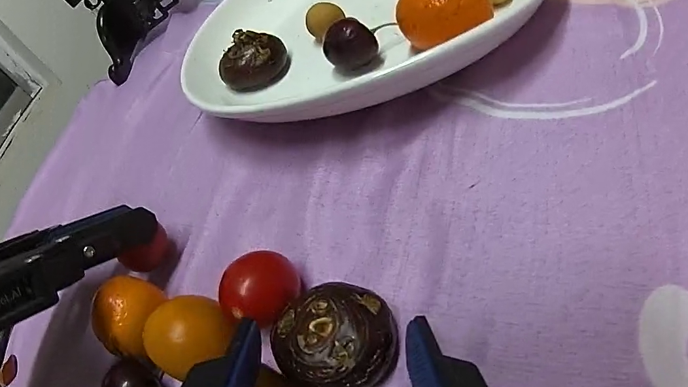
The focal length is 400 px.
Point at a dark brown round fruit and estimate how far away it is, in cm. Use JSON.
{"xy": [333, 352], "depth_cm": 11.7}
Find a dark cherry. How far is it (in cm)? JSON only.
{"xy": [131, 385], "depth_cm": 14.3}
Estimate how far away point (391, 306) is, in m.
0.14
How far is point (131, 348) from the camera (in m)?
0.15
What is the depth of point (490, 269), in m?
0.13
